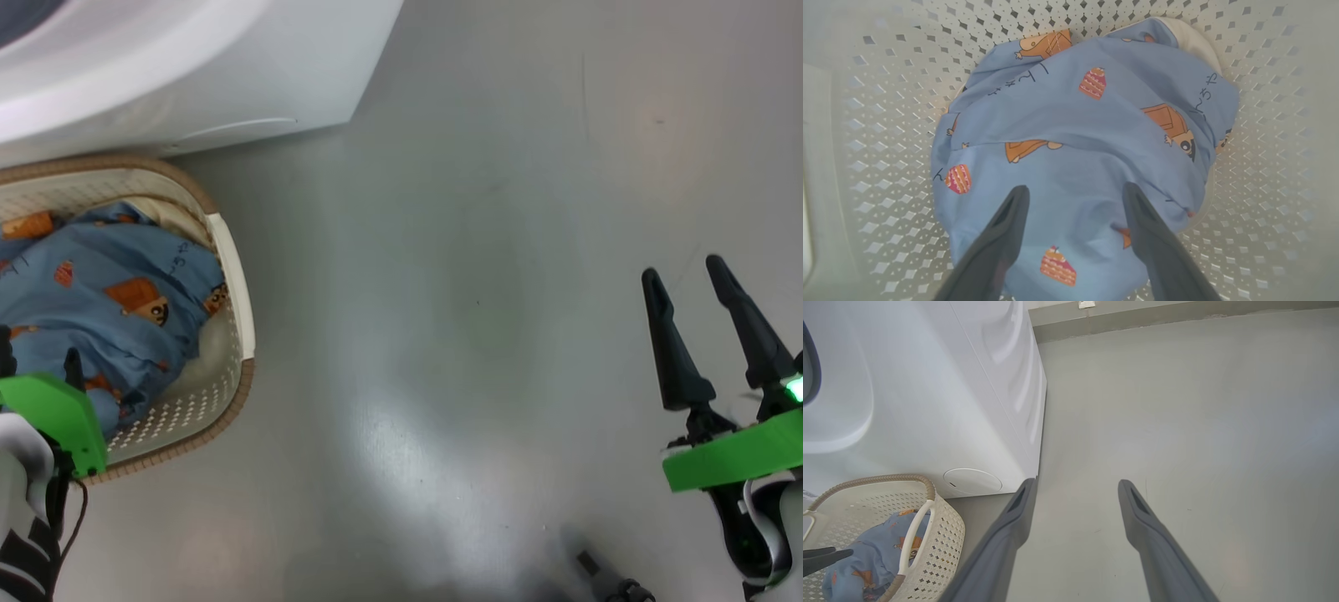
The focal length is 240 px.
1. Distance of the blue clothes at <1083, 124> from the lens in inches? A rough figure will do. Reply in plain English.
The blue clothes at <1083, 124> sits about 6 inches away.
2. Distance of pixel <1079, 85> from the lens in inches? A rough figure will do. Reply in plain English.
Pixel <1079, 85> sits about 6 inches away.
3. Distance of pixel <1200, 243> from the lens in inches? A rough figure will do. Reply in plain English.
Pixel <1200, 243> sits about 7 inches away.
